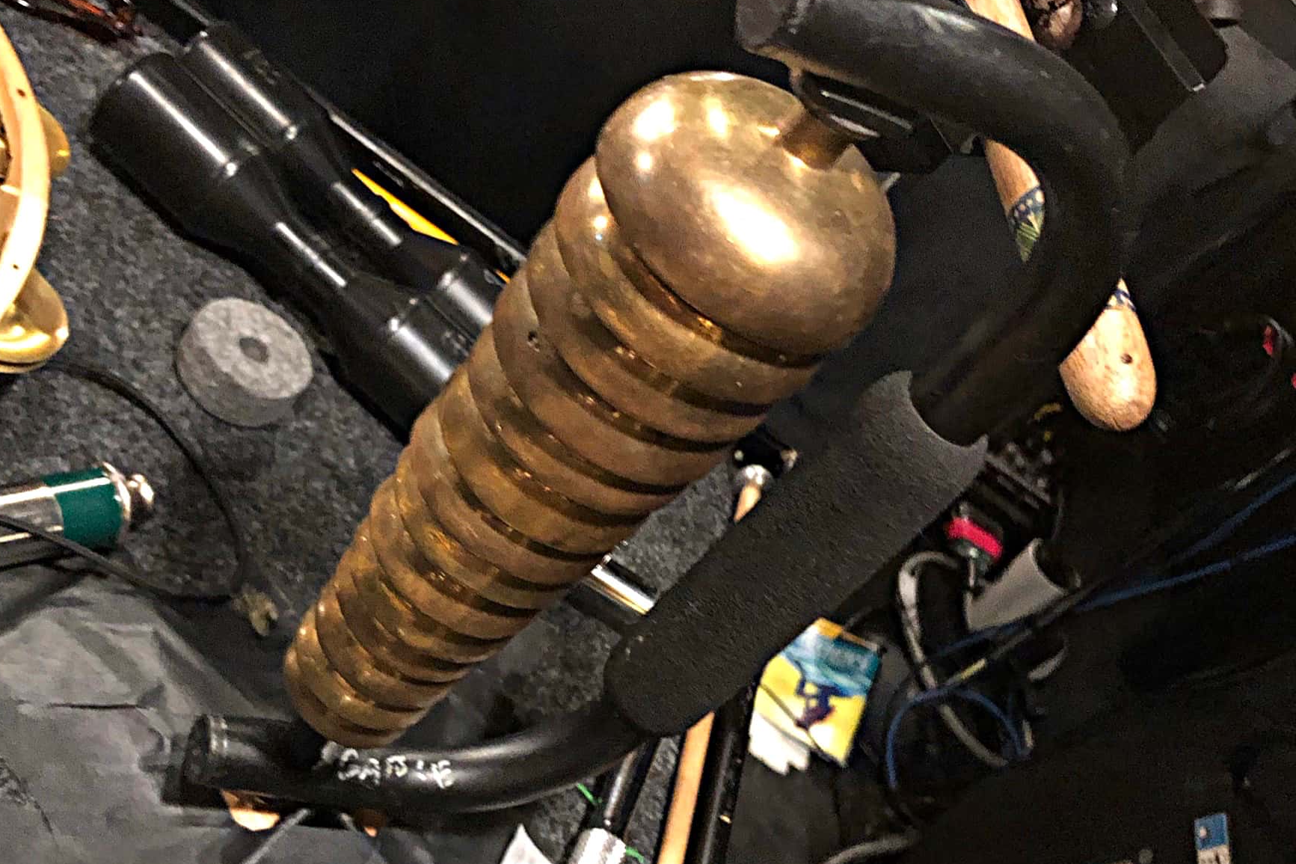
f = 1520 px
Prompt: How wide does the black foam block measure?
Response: Roughly 4.0 centimetres

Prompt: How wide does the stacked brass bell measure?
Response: Roughly 8.0 centimetres

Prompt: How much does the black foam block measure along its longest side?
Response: Roughly 13.8 centimetres

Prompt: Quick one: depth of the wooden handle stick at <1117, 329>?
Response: Roughly 57.0 centimetres

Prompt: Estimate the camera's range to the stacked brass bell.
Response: Roughly 45.8 centimetres

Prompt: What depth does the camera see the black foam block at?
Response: Roughly 49.8 centimetres

